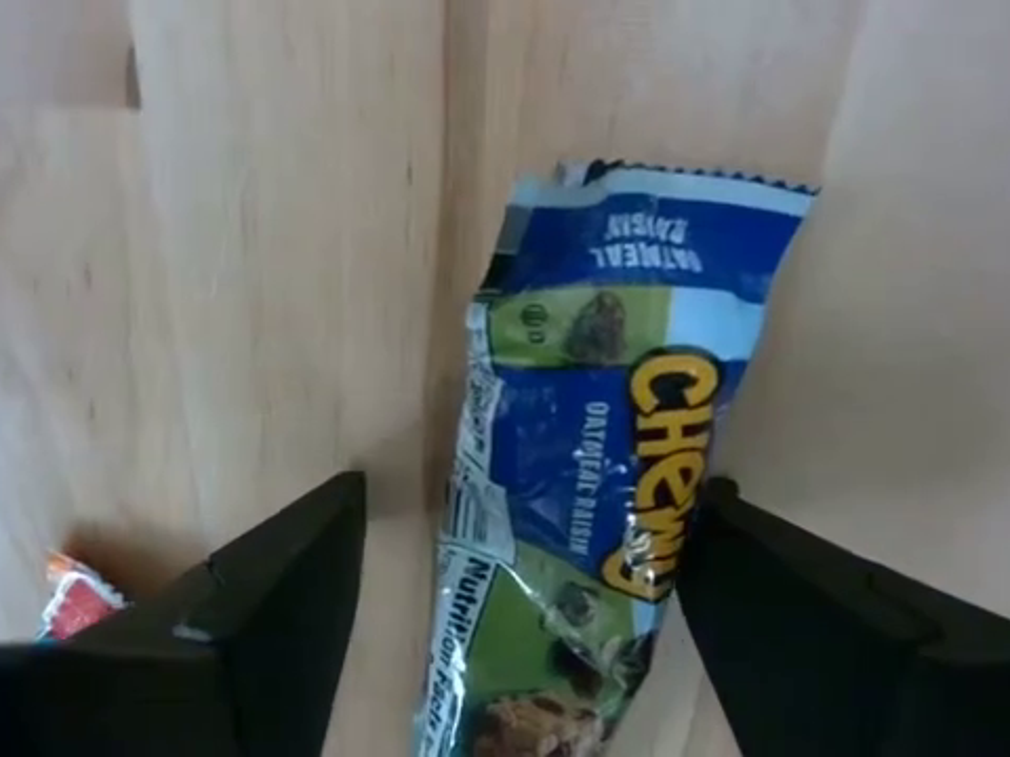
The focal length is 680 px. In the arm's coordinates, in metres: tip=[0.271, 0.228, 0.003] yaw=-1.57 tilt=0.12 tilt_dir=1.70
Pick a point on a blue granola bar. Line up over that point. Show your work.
Blue granola bar: at (607, 453)
Where the gripper would land: (517, 504)
Error right in the picture ≈ 0.011 m
Error up in the picture ≈ 0.021 m
Picture right, in the arm's axes = (cos(yaw), sin(yaw)) = (cos(-1.57), sin(-1.57)) = (0.001, -1.000)
Picture up, in the arm's axes = (-sin(yaw), cos(yaw)) = (1.000, 0.001)
Move = error right · picture right + error up · picture up = 0.011 · (0.001, -1.000) + 0.021 · (1.000, 0.001) = (0.021, -0.011) m
Goal = tip + move = (0.271, 0.228) + (0.021, -0.011) = (0.292, 0.217) m
Distance to move = √(0.021² + (-0.011)²) = 0.024 m
Lined up already (within 0.02 m)? 0.024 ≥ 0.02, so no
